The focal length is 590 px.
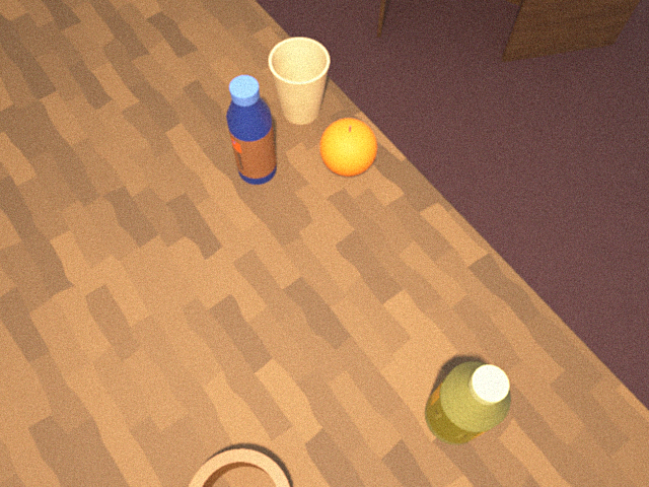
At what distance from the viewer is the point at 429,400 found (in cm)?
60.7

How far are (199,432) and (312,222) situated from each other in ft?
0.890

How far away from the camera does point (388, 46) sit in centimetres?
202.7

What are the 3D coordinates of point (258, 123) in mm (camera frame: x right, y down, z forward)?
(-72, -130, 642)

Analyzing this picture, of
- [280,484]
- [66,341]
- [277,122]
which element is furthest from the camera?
[277,122]

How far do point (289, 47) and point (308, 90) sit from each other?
0.220 feet

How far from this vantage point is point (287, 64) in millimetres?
754

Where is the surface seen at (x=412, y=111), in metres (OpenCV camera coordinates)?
(0.282, -0.425, 1.908)

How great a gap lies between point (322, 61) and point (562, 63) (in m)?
1.550

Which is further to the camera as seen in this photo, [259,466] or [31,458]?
[31,458]

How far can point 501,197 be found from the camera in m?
1.771

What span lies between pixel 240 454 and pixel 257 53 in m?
0.544

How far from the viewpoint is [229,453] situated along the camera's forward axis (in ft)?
1.834

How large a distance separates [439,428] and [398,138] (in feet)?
4.538

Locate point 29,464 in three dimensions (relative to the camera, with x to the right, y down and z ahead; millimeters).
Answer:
(-297, 222, 598)

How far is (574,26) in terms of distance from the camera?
1912 millimetres

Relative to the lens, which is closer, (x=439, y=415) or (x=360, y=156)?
(x=439, y=415)

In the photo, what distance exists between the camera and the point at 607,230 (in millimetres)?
1726

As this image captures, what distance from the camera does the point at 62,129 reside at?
777mm

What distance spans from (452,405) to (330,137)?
0.342 m

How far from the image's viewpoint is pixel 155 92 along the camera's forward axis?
80.5 centimetres

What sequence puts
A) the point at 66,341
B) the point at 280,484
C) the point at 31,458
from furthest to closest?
the point at 66,341 → the point at 31,458 → the point at 280,484

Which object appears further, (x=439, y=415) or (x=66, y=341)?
(x=66, y=341)
